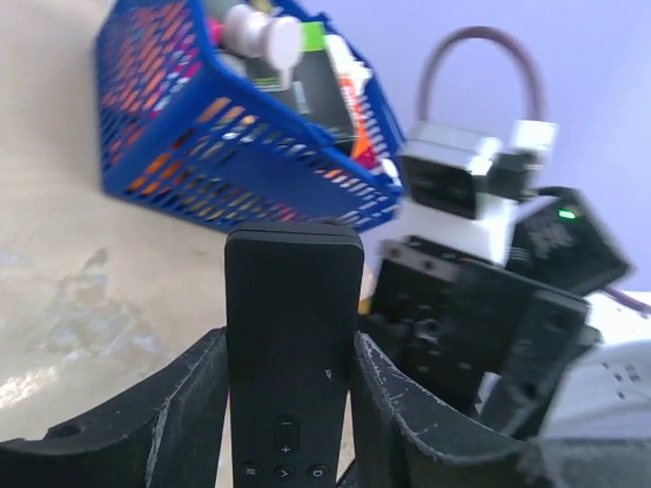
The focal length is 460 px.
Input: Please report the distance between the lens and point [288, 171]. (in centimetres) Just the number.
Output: 48.0
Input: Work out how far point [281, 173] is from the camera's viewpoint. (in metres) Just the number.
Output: 0.478
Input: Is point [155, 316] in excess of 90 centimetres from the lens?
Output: No.
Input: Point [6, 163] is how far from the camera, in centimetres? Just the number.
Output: 38.9
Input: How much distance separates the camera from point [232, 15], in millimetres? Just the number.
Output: 440
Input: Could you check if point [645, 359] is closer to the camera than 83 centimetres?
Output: Yes.
